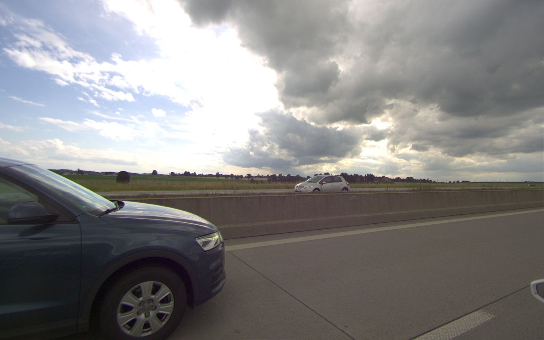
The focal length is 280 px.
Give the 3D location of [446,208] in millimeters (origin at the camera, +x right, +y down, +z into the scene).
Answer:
(6717, 1375, 10831)

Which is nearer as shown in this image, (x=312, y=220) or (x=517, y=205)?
(x=312, y=220)

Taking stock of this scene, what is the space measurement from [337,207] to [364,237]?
5.16ft

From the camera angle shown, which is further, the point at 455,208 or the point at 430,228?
the point at 455,208

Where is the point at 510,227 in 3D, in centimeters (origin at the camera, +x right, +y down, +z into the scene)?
(685, 155, 810)

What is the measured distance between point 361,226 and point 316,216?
4.47ft

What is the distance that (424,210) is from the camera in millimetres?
10128

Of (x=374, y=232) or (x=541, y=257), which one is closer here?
(x=541, y=257)

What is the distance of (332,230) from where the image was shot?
7.31 m

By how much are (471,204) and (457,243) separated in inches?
285

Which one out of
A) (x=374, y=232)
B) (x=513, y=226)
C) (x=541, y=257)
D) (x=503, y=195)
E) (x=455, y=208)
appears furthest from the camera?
(x=503, y=195)

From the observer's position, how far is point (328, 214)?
779 centimetres

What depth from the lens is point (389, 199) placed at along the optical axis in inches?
364

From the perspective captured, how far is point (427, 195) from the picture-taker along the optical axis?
10420 mm

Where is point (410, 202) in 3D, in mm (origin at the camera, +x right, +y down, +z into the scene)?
(4776, 1016, 9804)

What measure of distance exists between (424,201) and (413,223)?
2.35m

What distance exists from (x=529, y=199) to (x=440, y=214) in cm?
888

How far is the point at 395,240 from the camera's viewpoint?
6206 millimetres

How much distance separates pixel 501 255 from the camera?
522cm

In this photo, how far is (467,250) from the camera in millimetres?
5579

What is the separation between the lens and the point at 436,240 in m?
6.34

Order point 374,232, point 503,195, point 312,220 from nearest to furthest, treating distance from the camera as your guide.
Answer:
point 374,232 < point 312,220 < point 503,195

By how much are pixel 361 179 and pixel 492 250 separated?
15.8 m
